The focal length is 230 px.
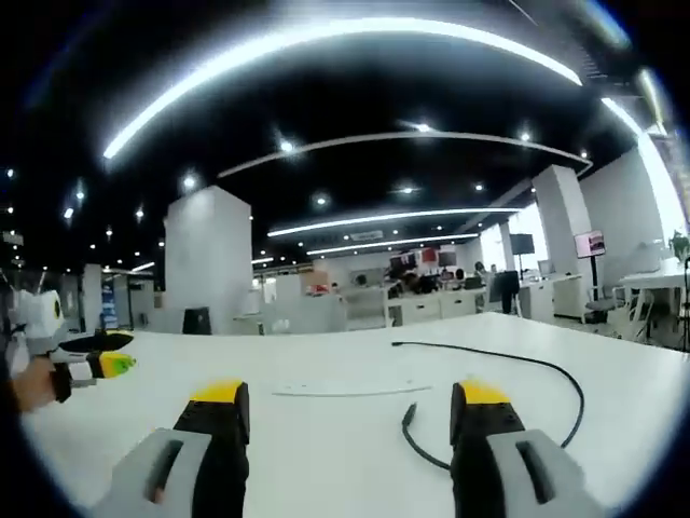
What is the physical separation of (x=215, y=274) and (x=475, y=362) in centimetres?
283.4

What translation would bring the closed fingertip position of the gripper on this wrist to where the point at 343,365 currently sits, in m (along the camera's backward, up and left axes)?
(-0.405, -0.168, 0.024)

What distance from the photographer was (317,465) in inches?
7.04

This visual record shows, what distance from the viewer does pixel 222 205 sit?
269.6cm

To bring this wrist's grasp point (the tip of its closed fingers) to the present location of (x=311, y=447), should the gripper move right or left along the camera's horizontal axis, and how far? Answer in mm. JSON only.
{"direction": "left", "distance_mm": 56}

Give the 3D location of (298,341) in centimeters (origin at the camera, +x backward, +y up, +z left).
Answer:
(-86.2, -26.5, 19.9)

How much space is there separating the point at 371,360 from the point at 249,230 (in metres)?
3.448

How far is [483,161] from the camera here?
3082 millimetres

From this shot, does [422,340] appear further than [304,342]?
No

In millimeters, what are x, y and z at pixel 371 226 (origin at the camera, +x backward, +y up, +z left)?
(-5014, 1076, -512)

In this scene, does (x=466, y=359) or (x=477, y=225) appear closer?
(x=466, y=359)

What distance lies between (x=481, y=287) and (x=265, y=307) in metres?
2.759

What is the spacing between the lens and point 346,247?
5.079m

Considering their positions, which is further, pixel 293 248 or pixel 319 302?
pixel 293 248

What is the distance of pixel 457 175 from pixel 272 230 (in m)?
4.176

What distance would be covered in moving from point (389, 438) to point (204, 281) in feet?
9.336

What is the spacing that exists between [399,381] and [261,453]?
0.917 ft

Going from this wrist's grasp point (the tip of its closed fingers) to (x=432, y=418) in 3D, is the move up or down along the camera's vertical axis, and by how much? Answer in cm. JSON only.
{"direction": "down", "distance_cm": 13.7}

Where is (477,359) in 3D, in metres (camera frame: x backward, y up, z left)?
(-0.413, -0.185, -0.277)

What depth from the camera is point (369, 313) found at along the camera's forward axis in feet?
7.183

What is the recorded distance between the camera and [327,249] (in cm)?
507.1

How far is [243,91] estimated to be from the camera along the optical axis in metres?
1.559

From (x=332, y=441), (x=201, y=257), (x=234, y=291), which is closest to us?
(x=332, y=441)

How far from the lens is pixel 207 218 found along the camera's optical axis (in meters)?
2.458

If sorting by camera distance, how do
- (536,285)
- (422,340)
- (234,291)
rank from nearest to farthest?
(422,340)
(536,285)
(234,291)

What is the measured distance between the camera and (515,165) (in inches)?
118.90

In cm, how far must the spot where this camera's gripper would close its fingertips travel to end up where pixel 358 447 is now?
16.9
